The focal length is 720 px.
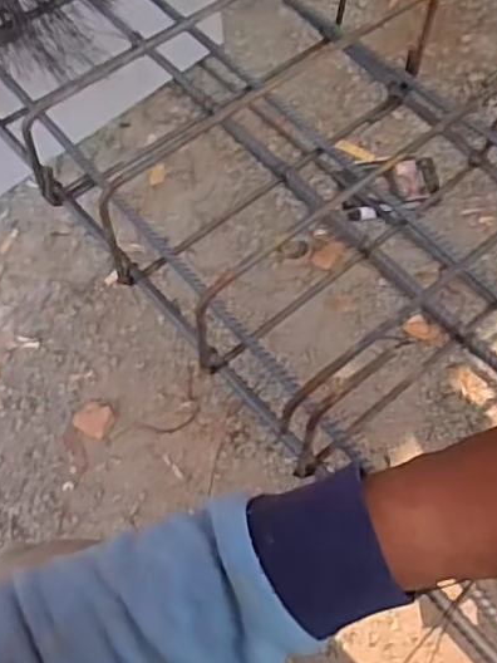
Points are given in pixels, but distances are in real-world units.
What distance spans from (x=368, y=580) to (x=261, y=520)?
0.135 ft

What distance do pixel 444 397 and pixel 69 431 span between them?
1.307ft

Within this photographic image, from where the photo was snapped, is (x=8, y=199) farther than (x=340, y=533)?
Yes

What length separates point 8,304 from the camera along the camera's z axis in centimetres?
85.0

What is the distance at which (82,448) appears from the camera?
2.493 feet

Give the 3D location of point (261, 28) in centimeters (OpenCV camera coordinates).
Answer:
(1.9, -42.7, 103.7)

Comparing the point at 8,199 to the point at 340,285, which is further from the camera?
the point at 8,199

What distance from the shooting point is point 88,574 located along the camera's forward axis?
257mm

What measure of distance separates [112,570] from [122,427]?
1.701 ft

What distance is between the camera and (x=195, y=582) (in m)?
0.244

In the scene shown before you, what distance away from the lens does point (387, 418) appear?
0.743 meters

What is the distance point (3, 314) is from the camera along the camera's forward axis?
2.760 ft

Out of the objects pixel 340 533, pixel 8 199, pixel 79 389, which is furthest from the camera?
pixel 8 199

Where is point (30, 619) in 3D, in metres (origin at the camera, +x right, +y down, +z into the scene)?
(-0.075, 0.099, 0.247)

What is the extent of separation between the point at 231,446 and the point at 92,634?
521mm

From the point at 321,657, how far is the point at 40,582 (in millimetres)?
465

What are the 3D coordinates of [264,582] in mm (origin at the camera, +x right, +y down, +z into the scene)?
(5, 84, 240)

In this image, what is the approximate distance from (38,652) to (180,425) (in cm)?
53.1

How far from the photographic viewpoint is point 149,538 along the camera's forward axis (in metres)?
0.266

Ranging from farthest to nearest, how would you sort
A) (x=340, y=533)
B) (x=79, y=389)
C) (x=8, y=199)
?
(x=8, y=199)
(x=79, y=389)
(x=340, y=533)

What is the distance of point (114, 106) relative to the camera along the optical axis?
94.2cm

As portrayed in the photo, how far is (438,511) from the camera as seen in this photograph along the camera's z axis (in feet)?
0.779
